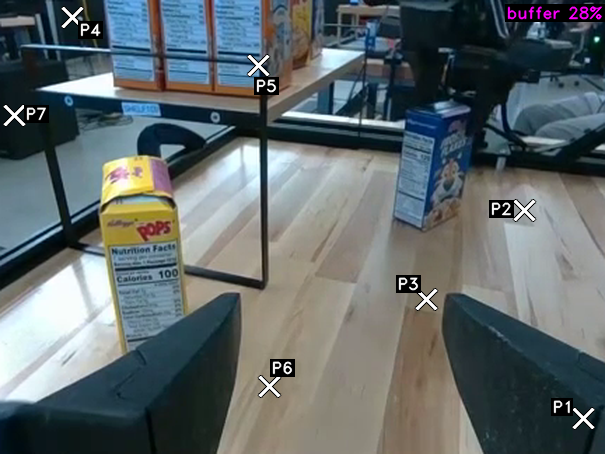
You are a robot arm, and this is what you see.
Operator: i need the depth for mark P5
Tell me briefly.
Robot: Looks like 31.0 centimetres.
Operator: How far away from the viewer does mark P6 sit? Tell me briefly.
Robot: Estimated at 29.0 centimetres.
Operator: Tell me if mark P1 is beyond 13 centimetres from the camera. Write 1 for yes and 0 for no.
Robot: 0
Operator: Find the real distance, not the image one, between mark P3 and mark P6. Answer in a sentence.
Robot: I get 15.7 centimetres.
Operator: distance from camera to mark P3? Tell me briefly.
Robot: Close to 37.6 centimetres.
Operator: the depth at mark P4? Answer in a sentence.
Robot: I'd say 363.9 centimetres.
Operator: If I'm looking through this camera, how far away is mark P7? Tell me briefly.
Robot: Approximately 303.3 centimetres.
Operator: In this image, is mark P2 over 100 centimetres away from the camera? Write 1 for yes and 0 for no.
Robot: 0
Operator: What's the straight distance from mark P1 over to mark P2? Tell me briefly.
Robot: About 53.3 centimetres.
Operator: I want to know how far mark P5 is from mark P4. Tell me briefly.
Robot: 409.6 centimetres
